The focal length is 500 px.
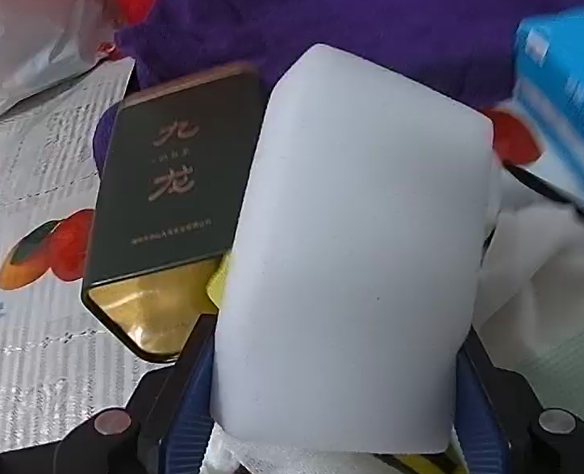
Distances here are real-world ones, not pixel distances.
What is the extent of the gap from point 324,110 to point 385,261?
1.25 inches

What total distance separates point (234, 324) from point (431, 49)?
277 mm

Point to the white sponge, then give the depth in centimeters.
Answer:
(358, 252), 9.5 centimeters

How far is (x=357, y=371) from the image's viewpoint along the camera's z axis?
0.313 feet

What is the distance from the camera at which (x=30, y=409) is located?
0.681 feet

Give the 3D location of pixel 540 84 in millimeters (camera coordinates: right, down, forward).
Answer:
(127, -78, 223)

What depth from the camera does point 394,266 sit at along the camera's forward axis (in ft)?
0.316

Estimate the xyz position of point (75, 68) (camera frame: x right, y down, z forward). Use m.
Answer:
(-0.198, -0.147, 0.399)

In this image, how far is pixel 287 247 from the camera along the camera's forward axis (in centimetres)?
9.3

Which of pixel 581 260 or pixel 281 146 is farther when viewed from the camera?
pixel 581 260

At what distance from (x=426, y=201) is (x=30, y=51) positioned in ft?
1.290

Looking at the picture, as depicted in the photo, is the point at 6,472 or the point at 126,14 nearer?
the point at 6,472

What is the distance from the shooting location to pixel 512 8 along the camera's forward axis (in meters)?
0.329

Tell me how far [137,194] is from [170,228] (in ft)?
0.088

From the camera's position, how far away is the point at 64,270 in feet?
0.853

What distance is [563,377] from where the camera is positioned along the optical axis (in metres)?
0.120

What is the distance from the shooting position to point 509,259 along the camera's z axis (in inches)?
5.14

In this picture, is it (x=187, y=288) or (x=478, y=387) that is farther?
(x=187, y=288)
